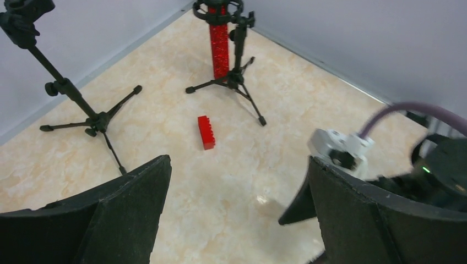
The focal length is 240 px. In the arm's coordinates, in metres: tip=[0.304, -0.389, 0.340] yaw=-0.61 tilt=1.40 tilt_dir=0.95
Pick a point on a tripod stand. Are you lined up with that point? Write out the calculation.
Tripod stand: at (25, 11)
Going straight down, the gripper lands at: (227, 233)
Offset right in the image ≈ -0.246 m
Offset up in the image ≈ 0.202 m
Image right, in the arm's axes = (cos(yaw), sin(yaw)) = (cos(-0.61), sin(-0.61)) = (0.820, -0.573)
Image up, in the arm's axes = (-sin(yaw), cos(yaw)) = (0.573, 0.820)
Move = offset right * image right + offset up * image up = -0.246 * (0.820, -0.573) + 0.202 * (0.573, 0.820) = (-0.086, 0.307) m
New position = tip + move = (0.304, -0.389) + (-0.086, 0.307) = (0.218, -0.082) m
Length of the move = sqrt((-0.086)^2 + 0.307^2) = 0.319 m
Lined up (within 0.02 m)? 0.319 >= 0.02, so no
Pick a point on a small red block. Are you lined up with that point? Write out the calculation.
Small red block: at (206, 132)
Going straight down, the gripper lands at: (227, 233)
Offset right in the image ≈ -0.048 m
Offset up in the image ≈ 0.185 m
Image right, in the arm's axes = (cos(yaw), sin(yaw)) = (cos(-0.61), sin(-0.61)) = (0.820, -0.573)
Image up, in the arm's axes = (-sin(yaw), cos(yaw)) = (0.573, 0.820)
Move = offset right * image right + offset up * image up = -0.048 * (0.820, -0.573) + 0.185 * (0.573, 0.820) = (0.067, 0.179) m
New position = tip + move = (0.304, -0.389) + (0.067, 0.179) = (0.371, -0.210) m
Length of the move = sqrt(0.067^2 + 0.179^2) = 0.191 m
Lined up (within 0.02 m)? 0.191 >= 0.02, so no
